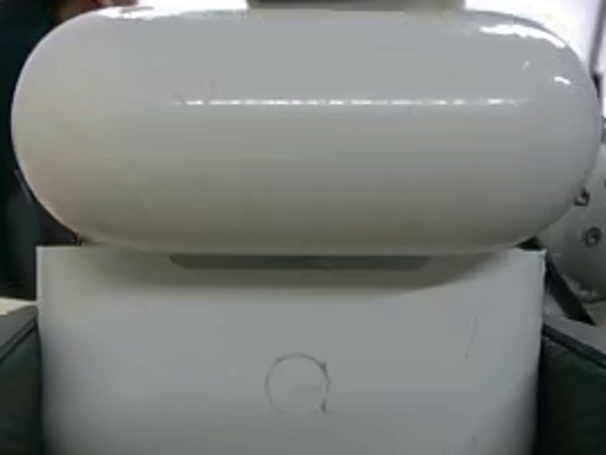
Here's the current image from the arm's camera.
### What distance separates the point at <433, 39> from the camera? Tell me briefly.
The camera depth at the point at <433, 39> is 8.3 cm.

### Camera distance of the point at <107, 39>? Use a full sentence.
The camera sees the point at <107, 39> at a depth of 8.1 cm.

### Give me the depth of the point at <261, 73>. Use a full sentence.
In camera coordinates, the point at <261, 73> has a depth of 7.9 cm.

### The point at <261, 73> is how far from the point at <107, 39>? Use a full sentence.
The distance separating the point at <107, 39> and the point at <261, 73> is roughly 1.5 cm.

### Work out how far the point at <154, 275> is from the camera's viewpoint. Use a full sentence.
From where the picture was taken, the point at <154, 275> is about 8.6 cm away.

